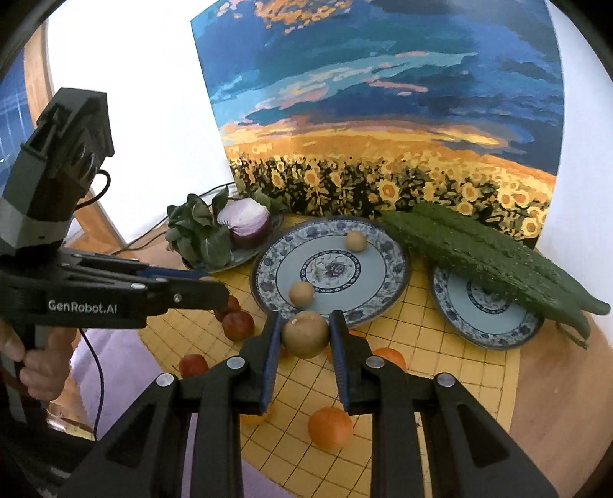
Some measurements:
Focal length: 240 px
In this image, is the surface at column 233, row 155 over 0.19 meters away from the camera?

Yes.

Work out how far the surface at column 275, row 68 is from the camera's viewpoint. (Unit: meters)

0.227 meters.

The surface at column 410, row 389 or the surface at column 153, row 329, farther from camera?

The surface at column 153, row 329.

